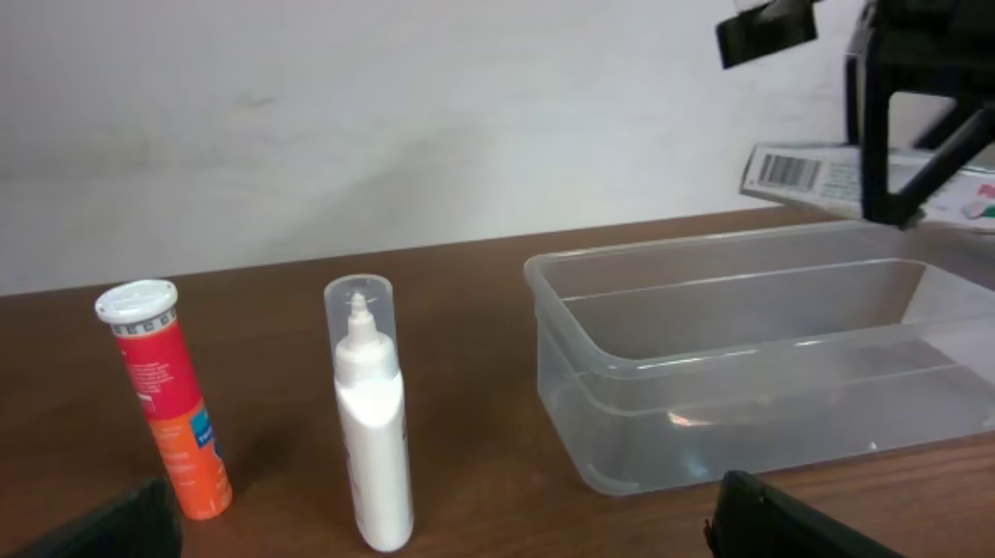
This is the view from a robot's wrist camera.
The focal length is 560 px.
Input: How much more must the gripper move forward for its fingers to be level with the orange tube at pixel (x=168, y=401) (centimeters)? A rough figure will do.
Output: About 15 centimeters along the axis.
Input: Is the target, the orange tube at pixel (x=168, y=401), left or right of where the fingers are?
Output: left
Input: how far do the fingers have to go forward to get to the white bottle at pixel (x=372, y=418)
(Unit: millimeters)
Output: Around 125 millimeters to go.
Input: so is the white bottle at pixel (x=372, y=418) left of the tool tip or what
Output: Yep.
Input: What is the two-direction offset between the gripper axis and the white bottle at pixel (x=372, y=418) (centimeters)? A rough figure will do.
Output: Move 3 centimeters left and 8 centimeters down.
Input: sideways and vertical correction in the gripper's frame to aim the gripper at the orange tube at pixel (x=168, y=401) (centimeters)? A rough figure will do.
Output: Move the gripper 14 centimeters left and 9 centimeters down.
